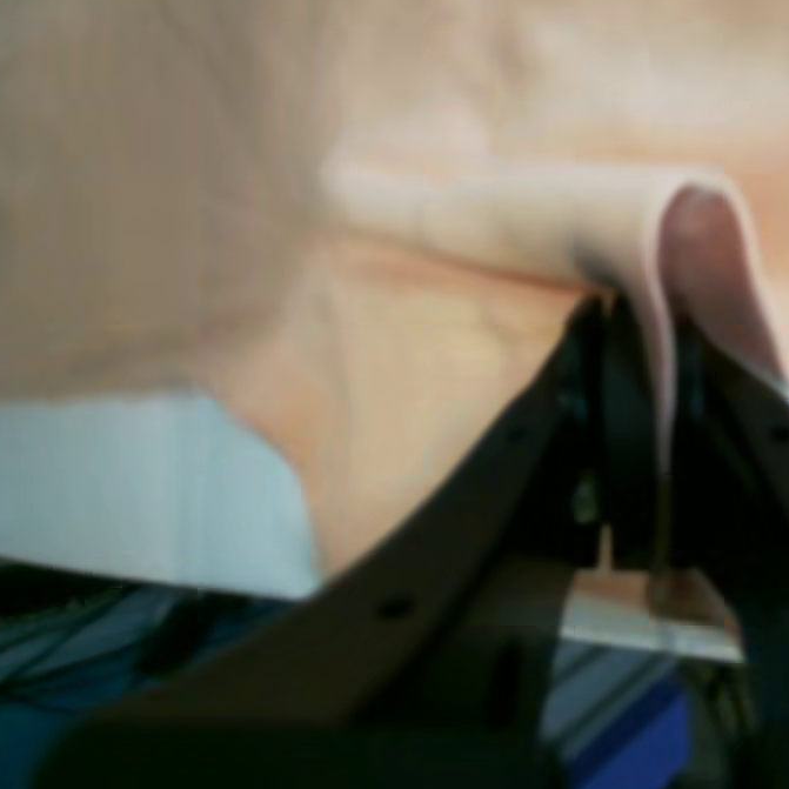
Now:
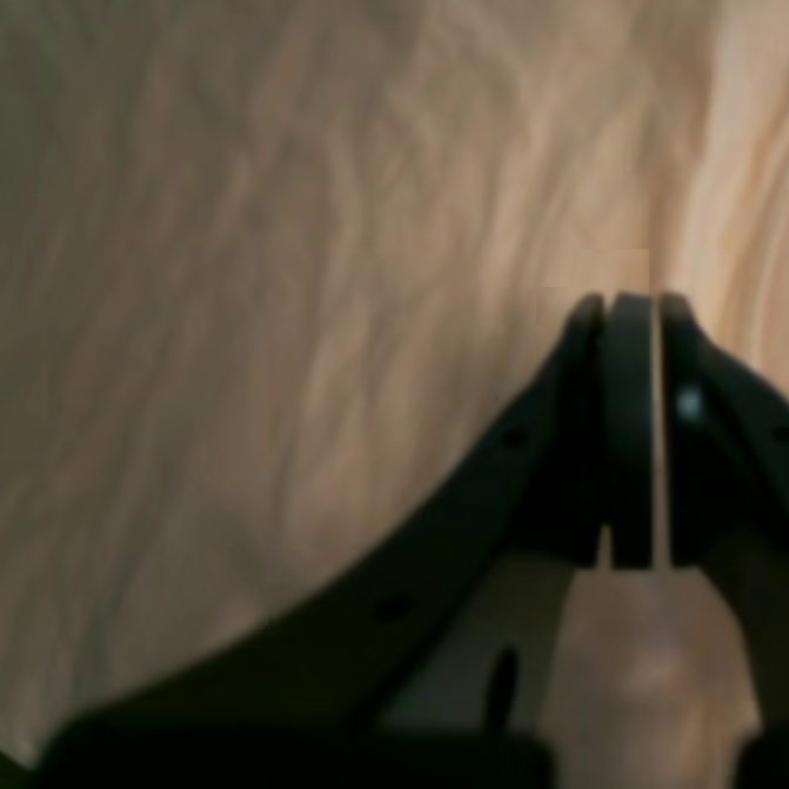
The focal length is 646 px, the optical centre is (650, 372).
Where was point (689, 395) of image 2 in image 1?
on the gripper
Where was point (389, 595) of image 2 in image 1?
on the gripper
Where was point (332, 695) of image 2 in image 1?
on the gripper
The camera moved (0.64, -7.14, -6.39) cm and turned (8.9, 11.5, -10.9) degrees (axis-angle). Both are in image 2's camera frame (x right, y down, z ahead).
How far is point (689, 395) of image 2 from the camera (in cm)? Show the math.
In image 1: it moves with the camera, so can't triangulate
Estimated depth ≈ 9.3 cm
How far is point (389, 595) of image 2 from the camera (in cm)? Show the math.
In image 1: it moves with the camera, so can't triangulate
Estimated depth ≈ 5.9 cm
